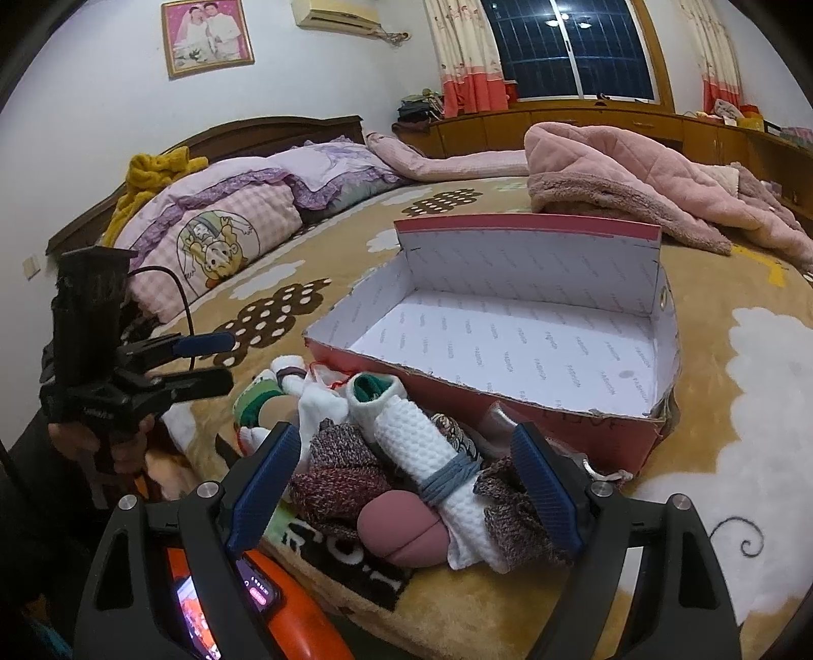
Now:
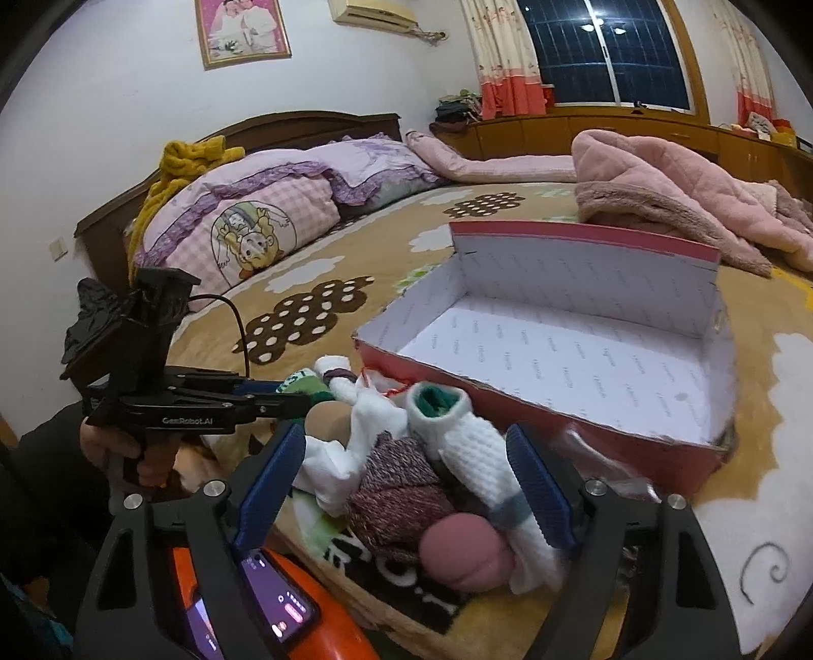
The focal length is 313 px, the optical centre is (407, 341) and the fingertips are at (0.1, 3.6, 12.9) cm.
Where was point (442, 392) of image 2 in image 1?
[377, 380]
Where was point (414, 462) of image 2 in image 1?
[351, 444]
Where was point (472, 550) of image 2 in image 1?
[404, 525]
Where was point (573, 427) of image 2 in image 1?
[498, 406]
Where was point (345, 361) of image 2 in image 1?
[299, 360]
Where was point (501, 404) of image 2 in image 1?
[430, 388]
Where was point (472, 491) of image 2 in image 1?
[403, 469]
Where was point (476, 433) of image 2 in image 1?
[401, 413]
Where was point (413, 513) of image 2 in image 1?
[348, 490]
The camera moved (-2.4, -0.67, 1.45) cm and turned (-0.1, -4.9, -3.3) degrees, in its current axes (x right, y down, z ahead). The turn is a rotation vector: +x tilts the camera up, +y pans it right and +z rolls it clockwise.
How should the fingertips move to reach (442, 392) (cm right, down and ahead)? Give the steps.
Match in image 1: (377, 380)
Lens distortion: small
Without the rotation = (377, 380) rotated by (0.1, 4.9, 3.3) degrees = (402, 378)
Parallax in x = 402 - 442 = -40 px
Pixels from centre = 402 - 407 = -5 px
Depth = (focal length * move right - pixels from centre * move ahead) / parallax = (313 * (-2.4) - (-5) * 1.45) / (-40) = (-751.2 - (-7.25)) / (-40) = -743.95 / (-40) = 18.6 cm
Right of the camera = (x - centre x) * depth / focal length = (442 - 407) * 18.6 / 313 = 2.1 cm
Down from the camera = (y - centre y) * depth / focal length = (392 - 341) * 18.6 / 313 = 3.0 cm
From the fingertips = (right, down, depth) - fingertips = (2.1, 3.0, 18.6) - (0.1, 3.6, 12.9) = (2.0, -0.6, 5.7) cm
Between the fingers? no
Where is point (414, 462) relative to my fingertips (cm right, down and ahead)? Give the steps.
Match in image 1: (351, 444)
Lens distortion: too large to triangulate
Estimated depth ≈ 15.6 cm
Right of the camera ≈ 0.4 cm
Down from the camera ≈ 6.3 cm
From the fingertips = (right, down, depth) - fingertips = (0.4, 6.3, 15.6) - (0.1, 3.6, 12.9) = (0.3, 2.7, 2.7) cm
Between the fingers? no
